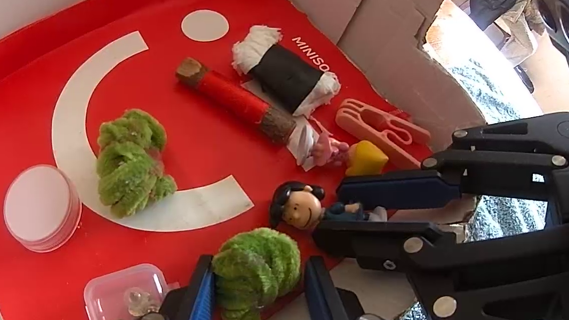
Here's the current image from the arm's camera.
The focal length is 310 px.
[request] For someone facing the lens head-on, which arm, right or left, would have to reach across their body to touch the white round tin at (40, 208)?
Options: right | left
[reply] left
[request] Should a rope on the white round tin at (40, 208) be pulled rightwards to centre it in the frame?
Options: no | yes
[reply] yes
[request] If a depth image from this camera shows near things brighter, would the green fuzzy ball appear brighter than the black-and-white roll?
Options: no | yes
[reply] yes
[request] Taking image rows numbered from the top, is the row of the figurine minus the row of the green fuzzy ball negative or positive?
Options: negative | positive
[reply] negative
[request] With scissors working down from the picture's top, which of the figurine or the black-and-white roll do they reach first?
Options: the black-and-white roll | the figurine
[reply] the black-and-white roll
